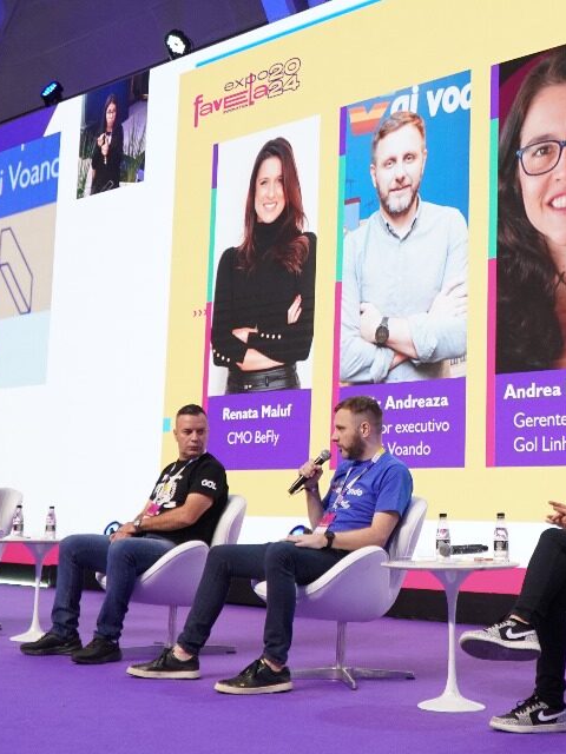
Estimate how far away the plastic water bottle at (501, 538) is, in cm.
364.6
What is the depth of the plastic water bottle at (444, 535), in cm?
369.5
